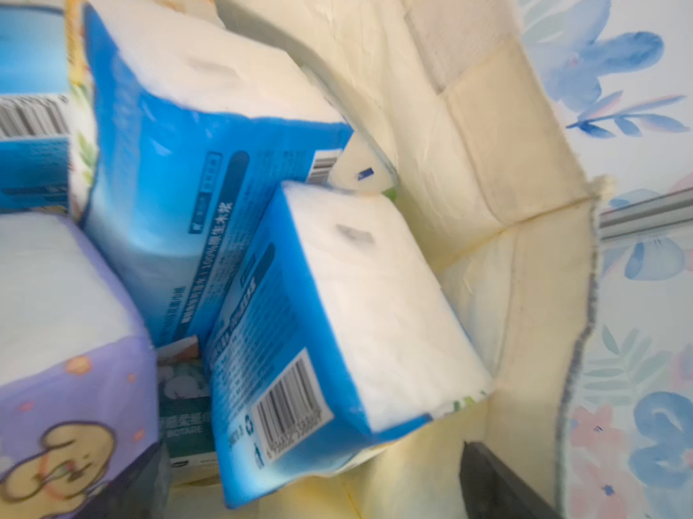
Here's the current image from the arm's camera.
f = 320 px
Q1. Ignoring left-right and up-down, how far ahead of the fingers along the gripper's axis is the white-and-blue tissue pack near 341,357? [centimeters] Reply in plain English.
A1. The axial distance from the jaws to the white-and-blue tissue pack near 341,357 is 2.0 cm.

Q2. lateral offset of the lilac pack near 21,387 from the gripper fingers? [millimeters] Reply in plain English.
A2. The side-to-side move that centers the gripper on the lilac pack near 21,387 is 75 mm to the left.

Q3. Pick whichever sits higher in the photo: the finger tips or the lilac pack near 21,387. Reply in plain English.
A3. The lilac pack near 21,387 is higher in the photo.

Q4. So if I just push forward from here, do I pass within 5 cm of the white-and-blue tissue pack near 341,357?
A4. yes

